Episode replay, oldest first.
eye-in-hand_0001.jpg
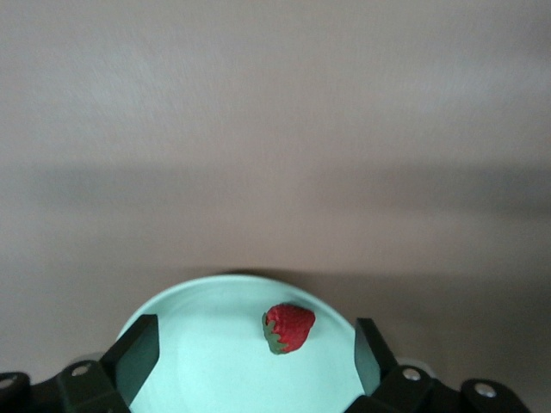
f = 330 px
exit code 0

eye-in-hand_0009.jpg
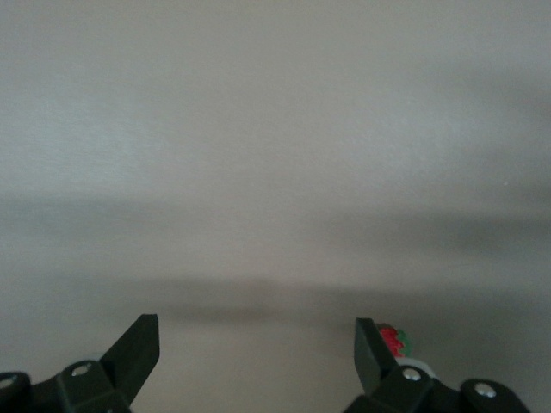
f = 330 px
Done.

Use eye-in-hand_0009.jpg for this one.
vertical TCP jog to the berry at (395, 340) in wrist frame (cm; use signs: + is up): -4.7
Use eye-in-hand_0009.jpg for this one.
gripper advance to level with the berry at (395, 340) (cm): 8.9
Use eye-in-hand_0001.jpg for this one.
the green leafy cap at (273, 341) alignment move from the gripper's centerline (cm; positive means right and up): (+0.7, -2.5)
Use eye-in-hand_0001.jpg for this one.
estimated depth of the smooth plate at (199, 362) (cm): 25.6
